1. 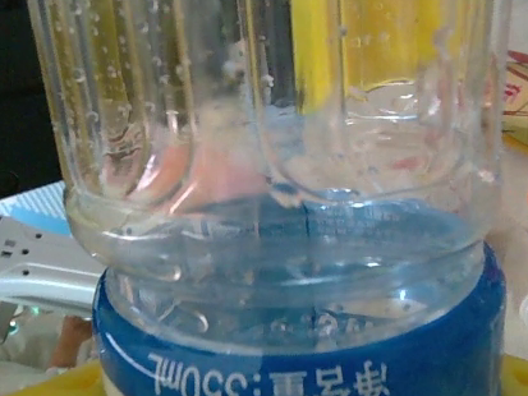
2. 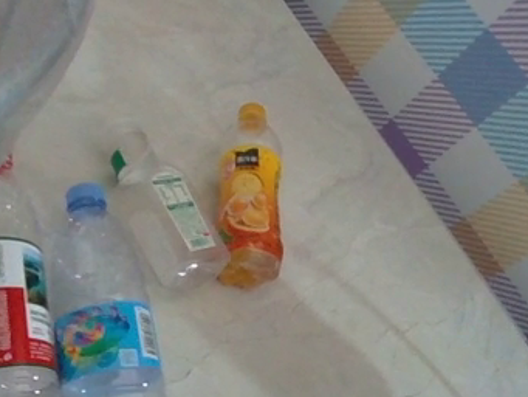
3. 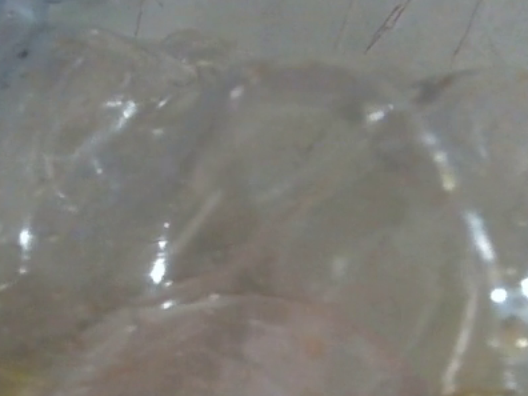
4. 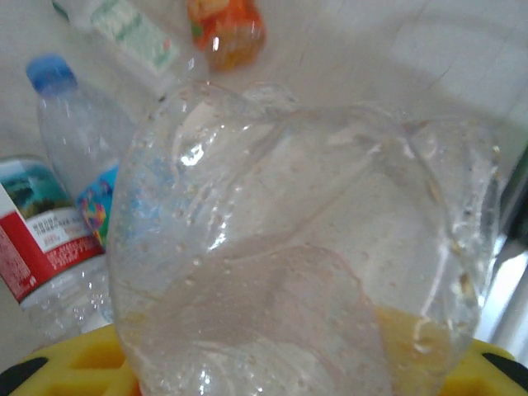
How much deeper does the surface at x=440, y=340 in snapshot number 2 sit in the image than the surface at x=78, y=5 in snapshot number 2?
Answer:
Roughly 44.3 cm.
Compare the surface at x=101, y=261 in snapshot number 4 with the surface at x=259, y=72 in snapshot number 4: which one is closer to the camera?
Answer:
The surface at x=101, y=261 in snapshot number 4.
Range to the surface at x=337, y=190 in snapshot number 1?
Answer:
Roughly 6.9 cm.
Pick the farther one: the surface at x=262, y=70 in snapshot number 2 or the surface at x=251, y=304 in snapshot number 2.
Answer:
The surface at x=262, y=70 in snapshot number 2.
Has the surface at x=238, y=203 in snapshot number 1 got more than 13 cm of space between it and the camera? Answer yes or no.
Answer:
No.
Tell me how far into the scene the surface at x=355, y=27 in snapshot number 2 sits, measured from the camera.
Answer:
Roughly 92.7 cm.
